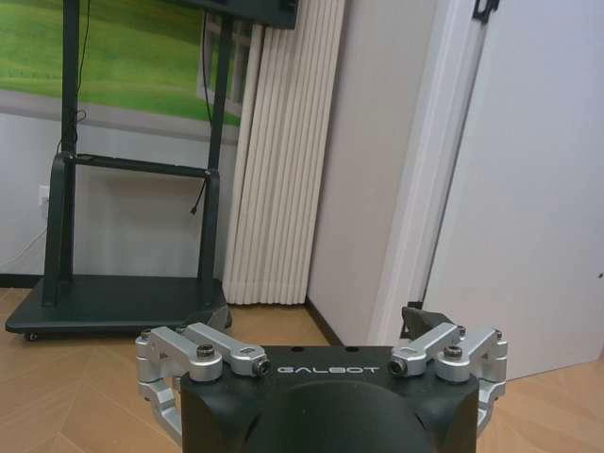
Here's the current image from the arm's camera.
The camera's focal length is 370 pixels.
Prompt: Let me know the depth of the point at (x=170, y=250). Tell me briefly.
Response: Depth: 165 cm.

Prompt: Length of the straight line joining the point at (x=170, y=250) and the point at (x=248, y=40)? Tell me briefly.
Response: Somewhere around 95 cm.

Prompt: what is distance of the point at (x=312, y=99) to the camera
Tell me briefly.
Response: About 150 cm.

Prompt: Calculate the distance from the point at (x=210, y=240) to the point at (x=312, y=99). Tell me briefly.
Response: About 70 cm.

